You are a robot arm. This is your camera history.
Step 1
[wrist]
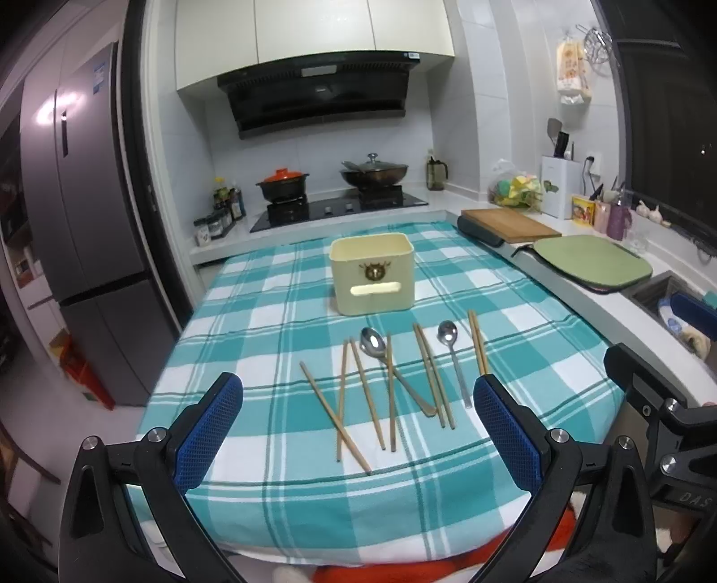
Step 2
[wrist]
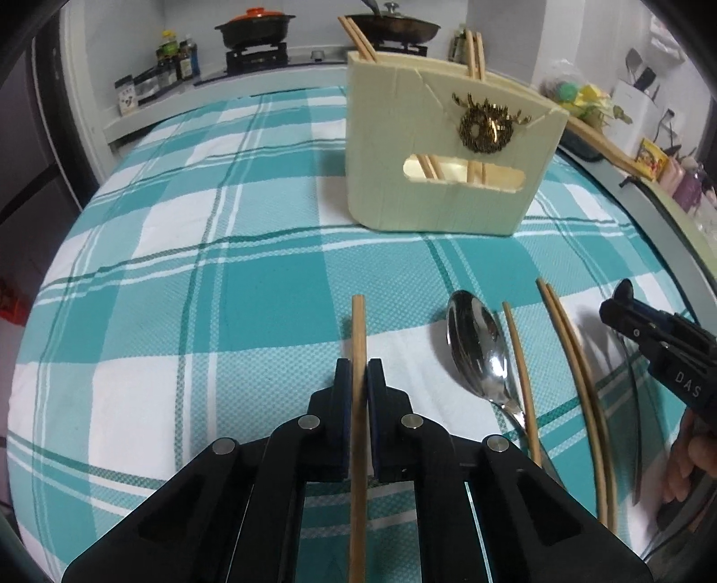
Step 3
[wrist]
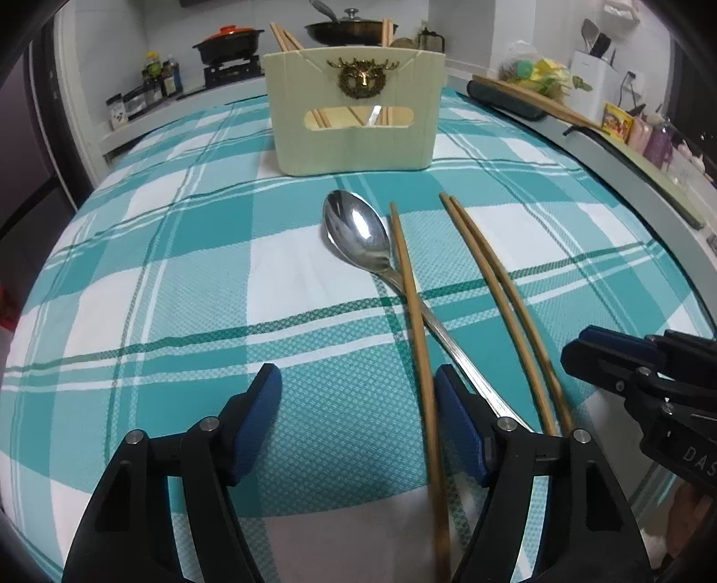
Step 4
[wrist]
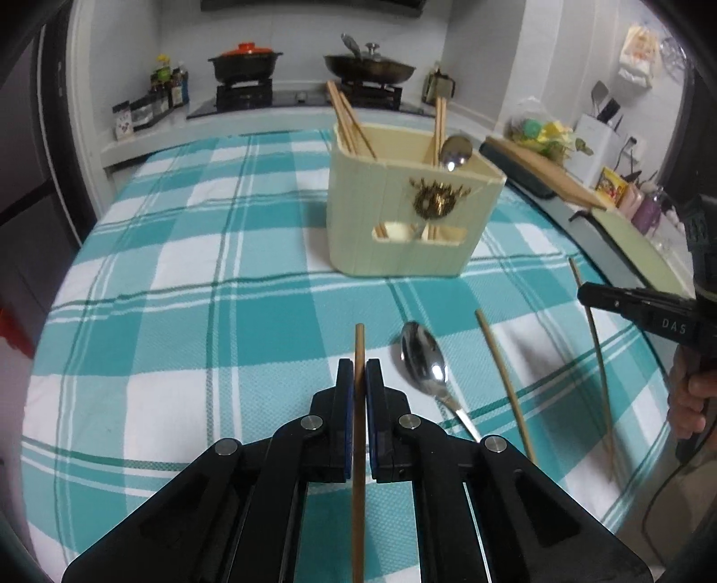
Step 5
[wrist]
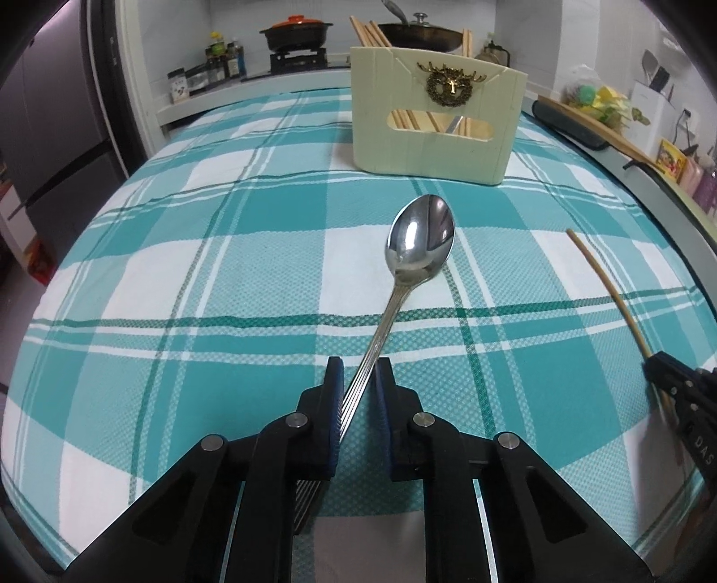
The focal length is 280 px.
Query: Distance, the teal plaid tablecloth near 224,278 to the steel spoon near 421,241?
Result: 4.9 inches
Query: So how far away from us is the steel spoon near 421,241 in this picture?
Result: 6.1 inches
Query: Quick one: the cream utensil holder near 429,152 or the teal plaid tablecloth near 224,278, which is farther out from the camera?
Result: The cream utensil holder
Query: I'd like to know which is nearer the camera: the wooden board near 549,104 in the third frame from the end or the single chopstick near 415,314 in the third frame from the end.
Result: The single chopstick
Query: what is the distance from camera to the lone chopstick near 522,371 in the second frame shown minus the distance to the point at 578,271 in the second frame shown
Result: -2.5 inches
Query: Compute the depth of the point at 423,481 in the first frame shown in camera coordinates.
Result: 9.8 inches
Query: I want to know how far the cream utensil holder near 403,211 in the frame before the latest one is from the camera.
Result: 8.7 inches
